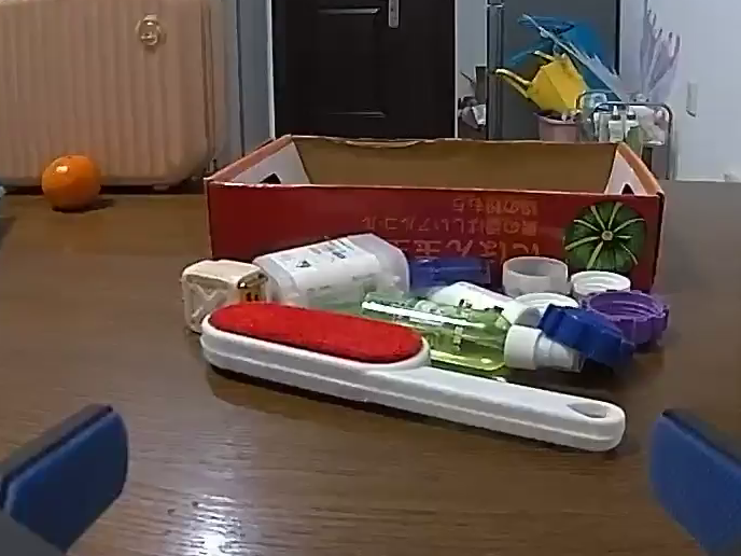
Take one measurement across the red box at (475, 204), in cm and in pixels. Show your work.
Actual size ≈ 32.6 cm
Edges: (205, 186), (661, 218)
Size in the image = √((661 - 205)² + (218 - 186)²) = 457 px
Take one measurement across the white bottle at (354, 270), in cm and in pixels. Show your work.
Actual size ≈ 8.7 cm
Edges: (268, 289), (405, 259)
Size in the image = √((405 - 268)² + (289 - 259)²) = 140 px
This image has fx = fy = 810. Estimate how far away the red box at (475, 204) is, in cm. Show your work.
Depth = focal length × actual size / size in the image = 810 × 32.6 / 457 = 57.8 cm
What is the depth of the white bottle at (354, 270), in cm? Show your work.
Depth = focal length × actual size / size in the image = 810 × 8.7 / 140 = 50.3 cm
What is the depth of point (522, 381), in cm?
42.5
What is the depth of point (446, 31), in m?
5.01
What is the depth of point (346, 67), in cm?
512.2
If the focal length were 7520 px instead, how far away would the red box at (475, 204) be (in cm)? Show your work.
Depth = focal length × actual size / size in the image = 7520 × 32.6 / 457 = 536.4 cm
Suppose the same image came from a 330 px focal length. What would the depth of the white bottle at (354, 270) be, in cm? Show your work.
Depth = focal length × actual size / size in the image = 330 × 8.7 / 140 = 20.5 cm
